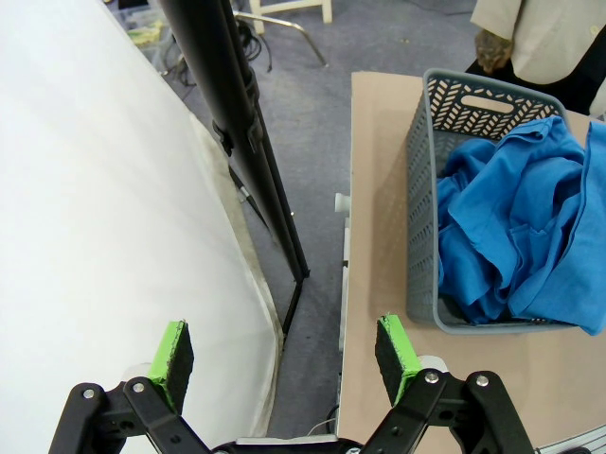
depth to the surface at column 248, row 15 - 1.41 meters.
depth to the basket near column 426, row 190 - 0.35 meters.
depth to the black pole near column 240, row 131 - 0.22 meters.
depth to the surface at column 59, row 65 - 0.45 meters.
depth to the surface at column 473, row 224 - 0.31 meters.
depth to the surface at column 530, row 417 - 0.37 meters.
